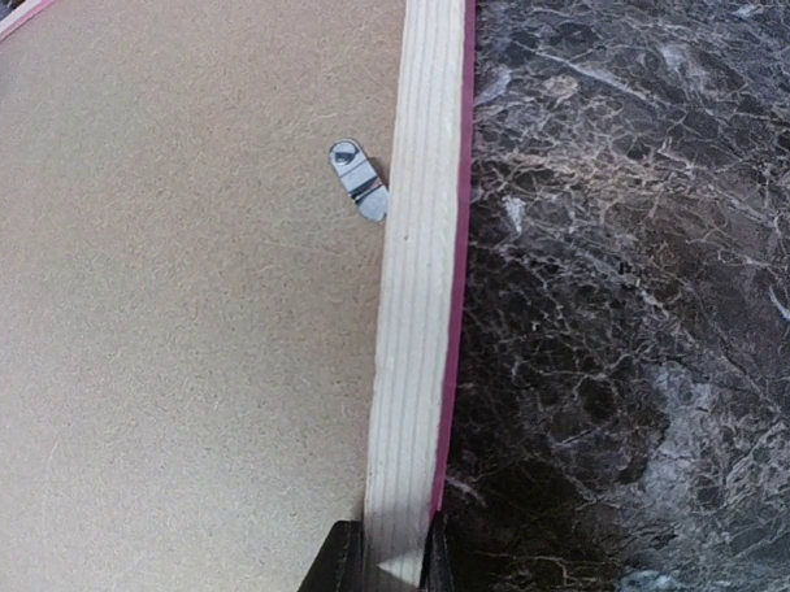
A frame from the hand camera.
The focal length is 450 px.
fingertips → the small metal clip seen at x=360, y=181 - 9 cm.
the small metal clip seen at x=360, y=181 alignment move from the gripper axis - 1 cm left, then 7 cm up.
